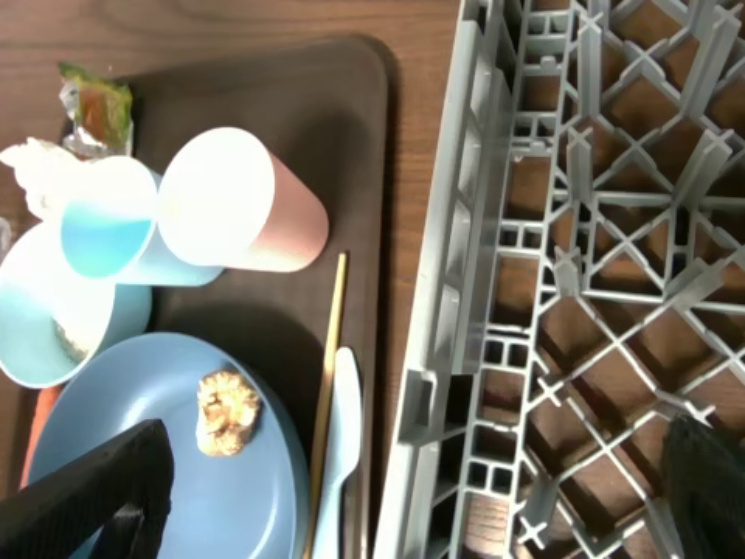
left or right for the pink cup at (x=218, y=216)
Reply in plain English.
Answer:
The pink cup at (x=218, y=216) is positioned to the gripper's left.
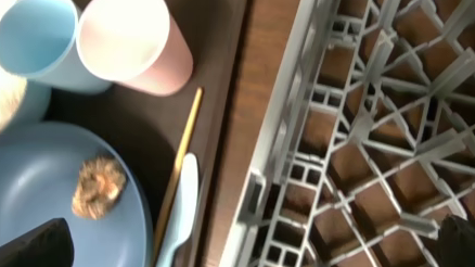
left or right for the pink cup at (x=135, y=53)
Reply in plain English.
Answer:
The pink cup at (x=135, y=53) is positioned to the gripper's left.
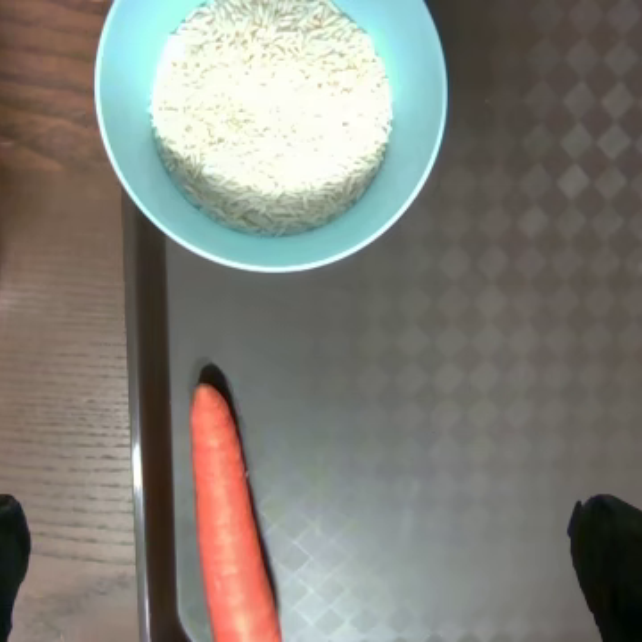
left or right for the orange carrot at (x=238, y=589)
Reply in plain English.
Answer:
The orange carrot at (x=238, y=589) is positioned to the gripper's left.
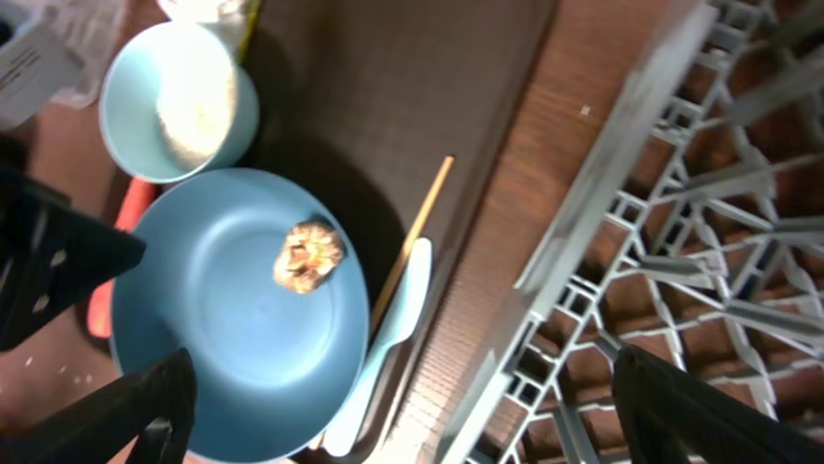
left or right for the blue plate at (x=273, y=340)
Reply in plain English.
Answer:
The blue plate at (x=273, y=340) is positioned to the gripper's left.
